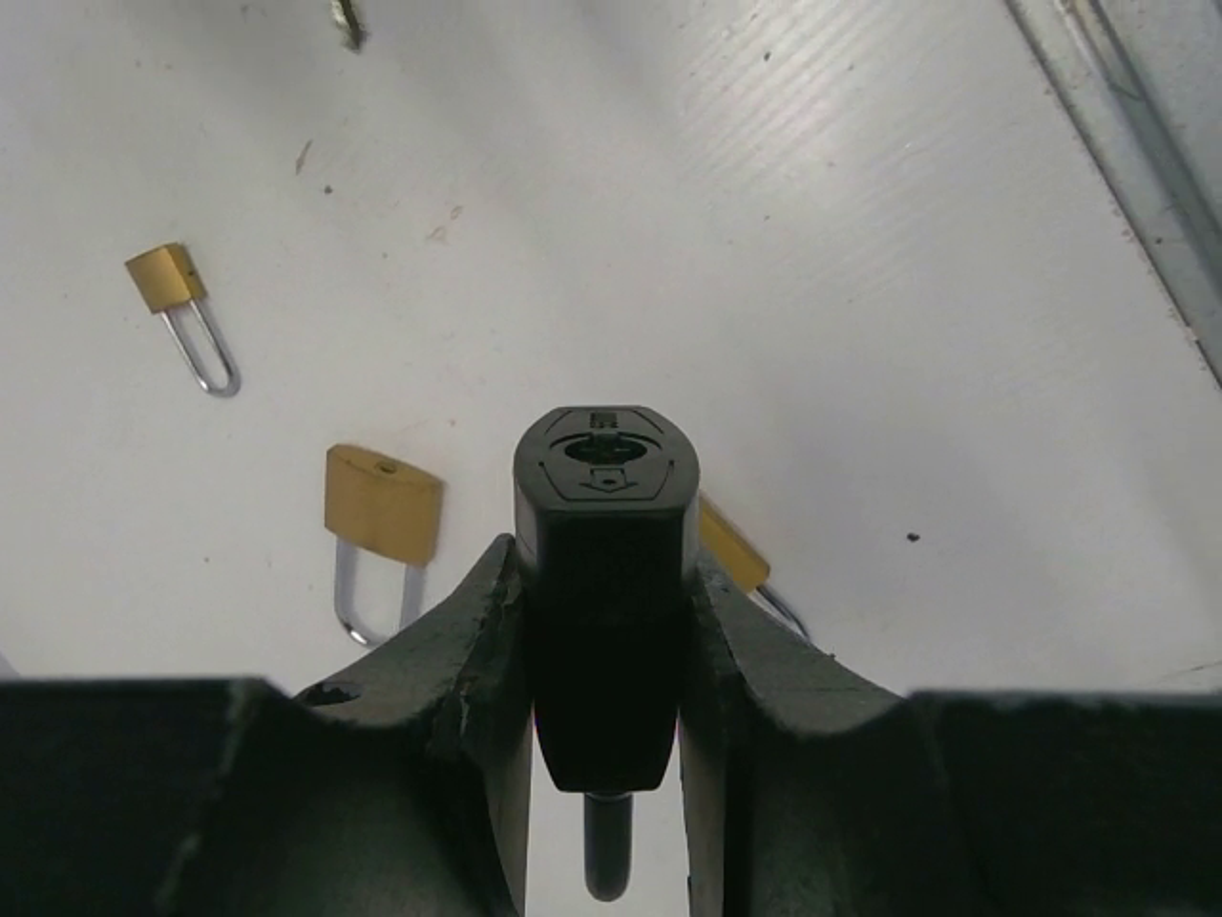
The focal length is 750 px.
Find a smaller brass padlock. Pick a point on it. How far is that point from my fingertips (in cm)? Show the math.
Where the fingertips would meet: at (612, 557), depth ≈ 14.9 cm
Smaller brass padlock: at (163, 272), depth ≈ 34.4 cm
Ahead = object depth - fingertip depth = 34.4 - 14.9 = 19.5 cm
Right of the fingertips ≈ -20.8 cm
Down from the fingertips ≈ -10.8 cm
Total distance = sqrt(ahead^2 + right^2 + down^2) = sqrt(19.5^2 + (-20.8)^2 + (-10.8)^2) = 30.5 cm
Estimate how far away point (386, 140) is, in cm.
29.8
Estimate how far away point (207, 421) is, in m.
0.386
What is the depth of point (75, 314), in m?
0.386
